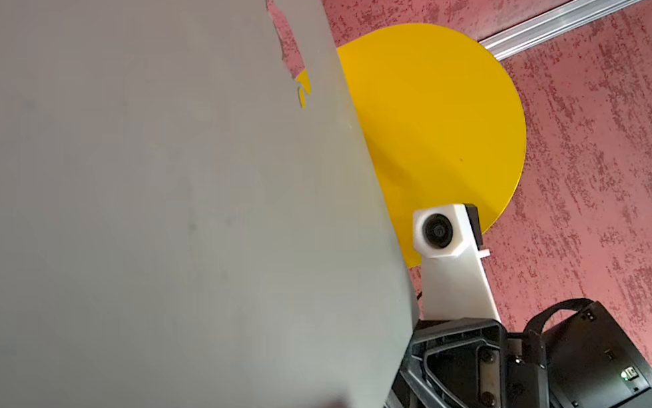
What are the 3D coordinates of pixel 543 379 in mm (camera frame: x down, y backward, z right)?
(92, -259, 122)

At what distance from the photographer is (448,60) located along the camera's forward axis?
0.39 meters

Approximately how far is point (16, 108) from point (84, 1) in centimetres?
1.7

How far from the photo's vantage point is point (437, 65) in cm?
39.5

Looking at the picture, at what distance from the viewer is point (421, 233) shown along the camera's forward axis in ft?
1.00

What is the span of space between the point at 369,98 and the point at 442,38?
7.9 cm

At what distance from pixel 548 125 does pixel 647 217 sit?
0.20 meters

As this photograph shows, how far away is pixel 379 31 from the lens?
0.41m

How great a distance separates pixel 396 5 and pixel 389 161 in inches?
8.93

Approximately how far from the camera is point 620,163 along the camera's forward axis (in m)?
0.74

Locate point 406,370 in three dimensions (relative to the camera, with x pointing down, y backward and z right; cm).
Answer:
(7.3, -21.3, 3.7)

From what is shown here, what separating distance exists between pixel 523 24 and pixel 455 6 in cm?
22.6

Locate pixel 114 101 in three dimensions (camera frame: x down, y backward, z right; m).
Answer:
(-0.011, -0.052, -0.025)

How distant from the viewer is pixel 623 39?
2.443 ft

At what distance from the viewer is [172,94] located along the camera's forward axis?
0.06 metres

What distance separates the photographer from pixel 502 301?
0.78 metres

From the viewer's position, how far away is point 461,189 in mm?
386
